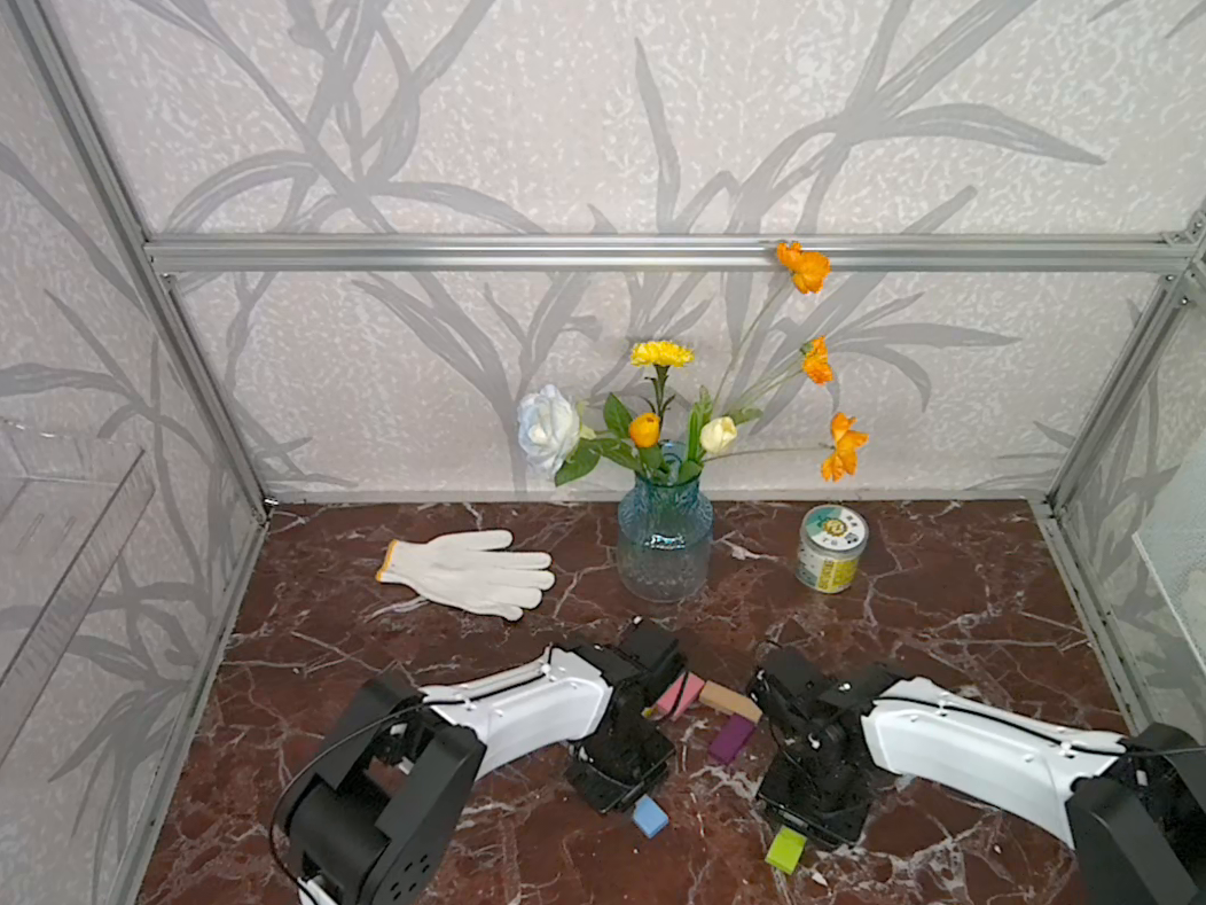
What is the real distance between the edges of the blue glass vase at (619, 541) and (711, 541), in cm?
11.4
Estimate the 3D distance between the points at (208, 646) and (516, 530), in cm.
44.0
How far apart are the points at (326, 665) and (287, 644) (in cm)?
6.7
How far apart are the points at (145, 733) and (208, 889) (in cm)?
22.9
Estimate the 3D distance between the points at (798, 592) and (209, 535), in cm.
80.5
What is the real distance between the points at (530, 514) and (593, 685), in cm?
58.8
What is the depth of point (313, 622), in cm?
110.1
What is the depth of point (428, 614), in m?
1.103
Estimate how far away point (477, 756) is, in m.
0.519
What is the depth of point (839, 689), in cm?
68.1
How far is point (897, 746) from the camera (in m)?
0.627
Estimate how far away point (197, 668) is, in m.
1.107
